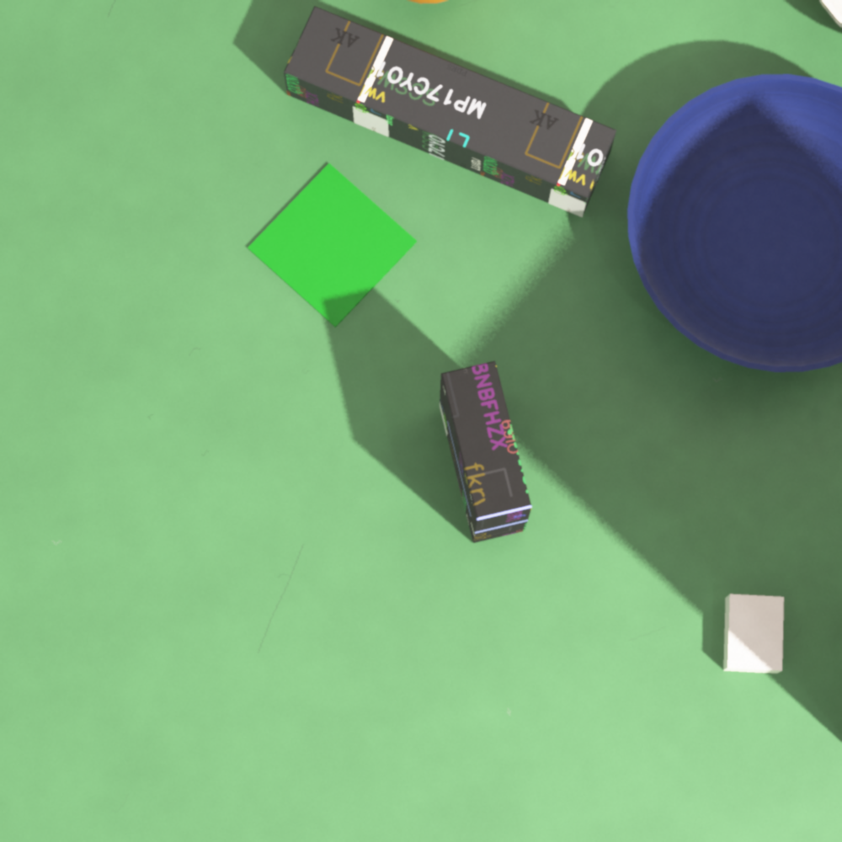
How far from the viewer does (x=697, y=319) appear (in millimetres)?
1230

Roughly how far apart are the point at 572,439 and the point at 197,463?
0.669 ft

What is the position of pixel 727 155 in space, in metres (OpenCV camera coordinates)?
(0.169, -0.147, 1.259)

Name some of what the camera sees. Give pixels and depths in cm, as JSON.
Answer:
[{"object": "block", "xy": [754, 633], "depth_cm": 120.1}, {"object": "bowl", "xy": [747, 221], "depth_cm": 125.8}]

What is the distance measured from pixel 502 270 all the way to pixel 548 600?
0.184m

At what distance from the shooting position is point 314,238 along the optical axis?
125.8 cm

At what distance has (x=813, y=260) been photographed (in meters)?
1.254

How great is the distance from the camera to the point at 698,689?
1213 millimetres

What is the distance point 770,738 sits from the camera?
1.208 meters

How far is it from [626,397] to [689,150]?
0.140m

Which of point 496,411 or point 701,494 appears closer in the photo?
point 496,411

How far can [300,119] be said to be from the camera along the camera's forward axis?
1.274 metres

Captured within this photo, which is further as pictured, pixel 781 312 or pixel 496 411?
pixel 781 312

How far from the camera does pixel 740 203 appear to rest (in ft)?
4.135

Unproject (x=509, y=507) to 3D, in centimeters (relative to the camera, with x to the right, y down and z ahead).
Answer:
(4.5, 4.3, 114.6)

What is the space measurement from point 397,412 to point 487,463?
0.106m

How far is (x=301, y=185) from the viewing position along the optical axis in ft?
4.154
